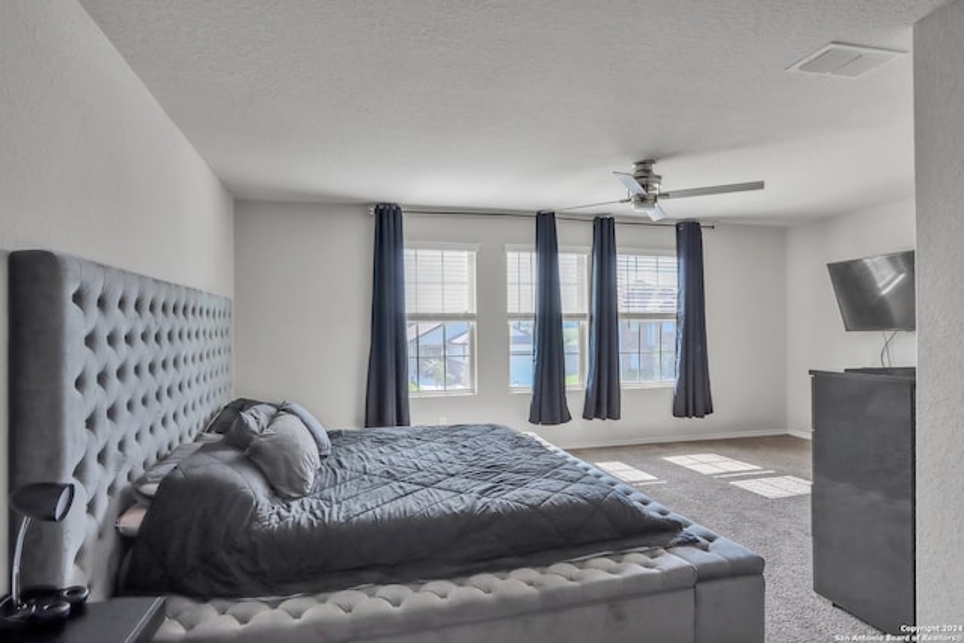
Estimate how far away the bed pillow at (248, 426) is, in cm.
266.7
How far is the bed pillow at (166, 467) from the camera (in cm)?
216.0
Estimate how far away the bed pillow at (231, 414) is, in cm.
334.8
